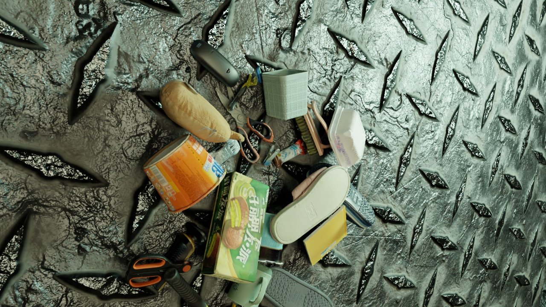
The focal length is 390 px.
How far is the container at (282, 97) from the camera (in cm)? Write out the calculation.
Edge pixels: (284, 69), (284, 120)
Real size across the line of sight: about 12.7 cm
Size in the image = 120 - 69 = 51 px
Distance from the camera = focal length * real size / size in the image = 390 * 12.7 / 51 = 97.1 cm
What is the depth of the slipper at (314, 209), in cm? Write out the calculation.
Edge pixels: (275, 239), (348, 172)
Real size across the line of sight: about 25.5 cm
Size in the image = sqrt((348 - 275)^2 + (239 - 172)^2) = 99 px
Distance from the camera = focal length * real size / size in the image = 390 * 25.5 / 99 = 100.5 cm
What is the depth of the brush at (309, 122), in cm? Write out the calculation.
Edge pixels: (307, 103), (327, 148)
Real size across the line of sight: about 13.3 cm
Size in the image = sqrt((327 - 307)^2 + (148 - 103)^2) = 49 px
Distance from the camera = focal length * real size / size in the image = 390 * 13.3 / 49 = 105.9 cm
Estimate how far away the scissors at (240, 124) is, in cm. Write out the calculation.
Edge pixels: (226, 86), (257, 161)
Real size across the line of sight: about 20.1 cm
Size in the image = sqrt((257 - 226)^2 + (161 - 86)^2) = 81 px
Distance from the camera = focal length * real size / size in the image = 390 * 20.1 / 81 = 96.8 cm
